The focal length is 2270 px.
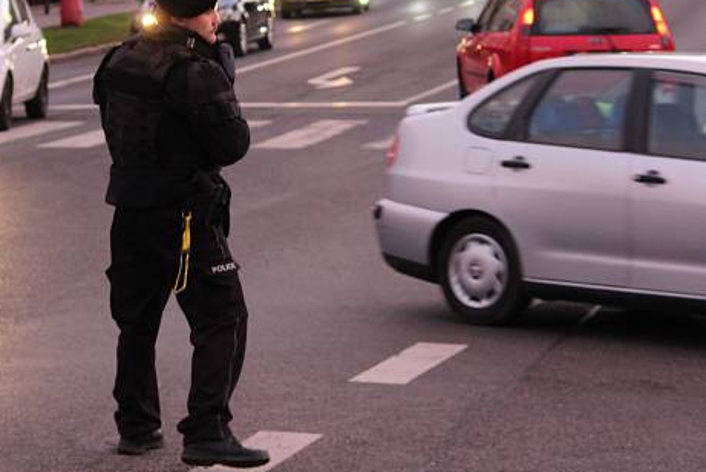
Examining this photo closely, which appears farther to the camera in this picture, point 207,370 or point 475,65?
point 475,65

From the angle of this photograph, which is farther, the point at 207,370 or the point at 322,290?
the point at 322,290

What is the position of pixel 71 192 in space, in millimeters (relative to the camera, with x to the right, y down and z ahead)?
(-2311, -357, 18549)

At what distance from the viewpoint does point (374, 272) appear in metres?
14.0

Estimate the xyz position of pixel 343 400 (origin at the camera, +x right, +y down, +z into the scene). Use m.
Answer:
(-0.04, 0.70, 9.67)

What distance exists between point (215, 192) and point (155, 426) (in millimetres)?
989

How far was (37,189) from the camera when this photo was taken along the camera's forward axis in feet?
61.7

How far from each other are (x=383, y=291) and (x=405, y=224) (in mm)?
1021

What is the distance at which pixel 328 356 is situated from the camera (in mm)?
10905

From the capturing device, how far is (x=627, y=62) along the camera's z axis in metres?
11.5

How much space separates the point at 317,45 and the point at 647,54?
2907 centimetres

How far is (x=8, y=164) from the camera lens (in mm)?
20993

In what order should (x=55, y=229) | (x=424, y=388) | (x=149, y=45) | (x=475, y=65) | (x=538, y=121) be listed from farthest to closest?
(x=475, y=65) → (x=55, y=229) → (x=538, y=121) → (x=424, y=388) → (x=149, y=45)

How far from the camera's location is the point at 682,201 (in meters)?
11.0

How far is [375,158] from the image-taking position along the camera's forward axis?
69.7ft

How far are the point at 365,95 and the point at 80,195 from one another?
11.6 metres

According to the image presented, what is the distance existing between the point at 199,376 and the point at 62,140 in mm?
15632

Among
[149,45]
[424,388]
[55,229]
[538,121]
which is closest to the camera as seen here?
[149,45]

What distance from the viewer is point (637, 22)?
22.2 m

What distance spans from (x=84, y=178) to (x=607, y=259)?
9.10 m

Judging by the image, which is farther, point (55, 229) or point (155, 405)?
point (55, 229)

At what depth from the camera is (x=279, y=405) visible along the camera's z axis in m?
9.54

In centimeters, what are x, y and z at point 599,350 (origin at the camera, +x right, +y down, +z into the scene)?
(120, 56, 1111)
